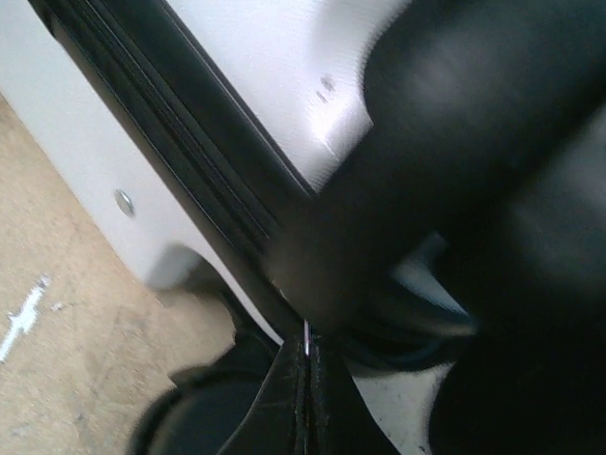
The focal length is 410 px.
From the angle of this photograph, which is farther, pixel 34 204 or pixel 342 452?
pixel 34 204

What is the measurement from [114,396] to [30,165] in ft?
0.399

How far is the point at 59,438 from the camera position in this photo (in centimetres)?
15.8

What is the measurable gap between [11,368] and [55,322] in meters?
0.022

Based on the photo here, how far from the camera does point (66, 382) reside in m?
0.168

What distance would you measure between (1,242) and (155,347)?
0.083m

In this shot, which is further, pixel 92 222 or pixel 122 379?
pixel 92 222

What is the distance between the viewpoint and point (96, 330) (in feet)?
0.598

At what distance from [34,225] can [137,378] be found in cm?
8.7

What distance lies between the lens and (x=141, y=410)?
17.6 centimetres

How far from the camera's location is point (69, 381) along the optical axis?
168mm

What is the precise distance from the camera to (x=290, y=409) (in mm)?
62

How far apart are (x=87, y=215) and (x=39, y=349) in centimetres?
6.8

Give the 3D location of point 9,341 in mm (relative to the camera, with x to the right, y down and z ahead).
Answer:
(-120, 46, 165)

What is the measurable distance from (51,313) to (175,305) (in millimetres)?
54

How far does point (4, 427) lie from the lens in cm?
15.2

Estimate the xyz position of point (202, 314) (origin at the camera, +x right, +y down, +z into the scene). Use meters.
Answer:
(-0.052, 0.045, 0.210)

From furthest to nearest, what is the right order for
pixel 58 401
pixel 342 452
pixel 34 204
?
pixel 34 204 → pixel 58 401 → pixel 342 452

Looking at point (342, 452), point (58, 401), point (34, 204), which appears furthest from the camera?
point (34, 204)

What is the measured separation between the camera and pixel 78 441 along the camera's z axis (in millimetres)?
161

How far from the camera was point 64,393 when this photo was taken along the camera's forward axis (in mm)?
166

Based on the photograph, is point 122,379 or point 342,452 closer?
point 342,452

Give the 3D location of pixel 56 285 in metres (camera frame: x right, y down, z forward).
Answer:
(-0.112, 0.026, 0.183)
